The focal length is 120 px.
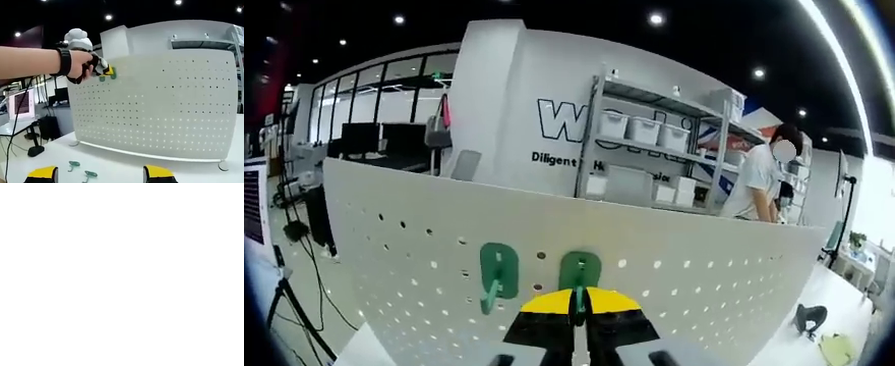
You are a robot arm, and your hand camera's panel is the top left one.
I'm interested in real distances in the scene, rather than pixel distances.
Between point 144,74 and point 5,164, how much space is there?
703 millimetres

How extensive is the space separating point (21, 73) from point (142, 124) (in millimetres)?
384

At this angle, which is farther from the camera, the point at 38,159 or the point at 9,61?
the point at 38,159

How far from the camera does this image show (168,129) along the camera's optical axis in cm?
36.5

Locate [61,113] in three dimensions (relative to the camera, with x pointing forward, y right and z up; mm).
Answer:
(2262, -1278, -436)

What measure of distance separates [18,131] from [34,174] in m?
0.660

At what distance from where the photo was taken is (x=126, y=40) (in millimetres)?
2669

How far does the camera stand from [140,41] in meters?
2.788

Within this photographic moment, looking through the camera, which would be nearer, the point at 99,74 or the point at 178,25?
the point at 99,74

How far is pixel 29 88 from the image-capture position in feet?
2.217

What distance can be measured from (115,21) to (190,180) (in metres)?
3.426

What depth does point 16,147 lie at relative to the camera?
1.693m

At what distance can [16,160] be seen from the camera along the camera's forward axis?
0.311 metres

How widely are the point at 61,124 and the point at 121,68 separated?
2395mm

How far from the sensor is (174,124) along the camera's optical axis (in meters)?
0.355

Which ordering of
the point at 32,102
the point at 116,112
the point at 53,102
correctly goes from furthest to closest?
the point at 53,102 > the point at 32,102 > the point at 116,112

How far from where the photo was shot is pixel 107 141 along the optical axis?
1.569 ft

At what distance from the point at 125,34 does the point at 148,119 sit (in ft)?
8.903

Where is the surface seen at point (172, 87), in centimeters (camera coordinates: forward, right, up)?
(35.3, 15.9, 1.8)

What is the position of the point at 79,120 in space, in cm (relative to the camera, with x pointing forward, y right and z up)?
(53.9, -20.2, -13.9)

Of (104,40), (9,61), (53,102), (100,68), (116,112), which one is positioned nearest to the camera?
(9,61)

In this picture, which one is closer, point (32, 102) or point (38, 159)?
point (38, 159)

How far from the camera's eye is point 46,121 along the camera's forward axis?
2172mm
